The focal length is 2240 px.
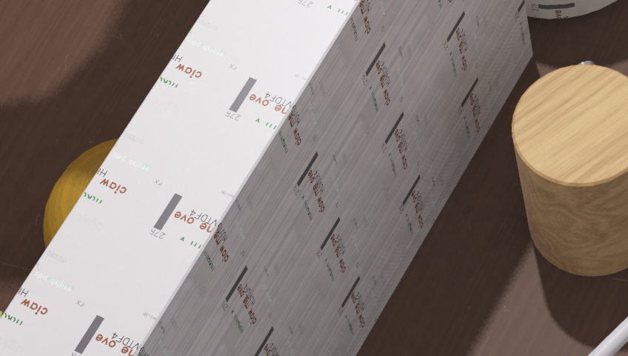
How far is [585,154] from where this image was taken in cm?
86.6

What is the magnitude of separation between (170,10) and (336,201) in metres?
0.217

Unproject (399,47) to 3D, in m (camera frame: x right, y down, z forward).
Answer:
(0.032, -0.049, 0.842)

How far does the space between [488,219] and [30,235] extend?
0.201 meters

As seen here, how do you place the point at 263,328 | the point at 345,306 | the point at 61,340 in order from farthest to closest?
the point at 345,306, the point at 263,328, the point at 61,340

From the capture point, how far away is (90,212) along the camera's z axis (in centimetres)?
76.8

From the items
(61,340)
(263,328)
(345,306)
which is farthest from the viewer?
(345,306)

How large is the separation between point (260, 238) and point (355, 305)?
4.80 inches

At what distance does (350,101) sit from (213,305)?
0.314 feet

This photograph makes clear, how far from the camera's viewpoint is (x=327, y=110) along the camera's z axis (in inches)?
31.64

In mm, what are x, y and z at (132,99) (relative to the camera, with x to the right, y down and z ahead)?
(-82, -36, 1010)

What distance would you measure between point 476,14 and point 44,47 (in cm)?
23.0

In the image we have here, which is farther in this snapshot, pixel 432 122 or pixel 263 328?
pixel 432 122

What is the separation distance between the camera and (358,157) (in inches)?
33.35

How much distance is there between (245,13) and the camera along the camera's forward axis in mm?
797

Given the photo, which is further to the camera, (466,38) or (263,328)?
(466,38)

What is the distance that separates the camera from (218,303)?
783mm

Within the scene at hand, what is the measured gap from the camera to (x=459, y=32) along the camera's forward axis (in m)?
0.893

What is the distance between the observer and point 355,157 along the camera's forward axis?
0.844 m

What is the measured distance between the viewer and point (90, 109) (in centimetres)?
101.1

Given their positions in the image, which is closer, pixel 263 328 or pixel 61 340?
pixel 61 340

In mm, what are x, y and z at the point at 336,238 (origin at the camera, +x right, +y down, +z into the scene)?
(9, 23, 859)

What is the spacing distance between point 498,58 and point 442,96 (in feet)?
0.176
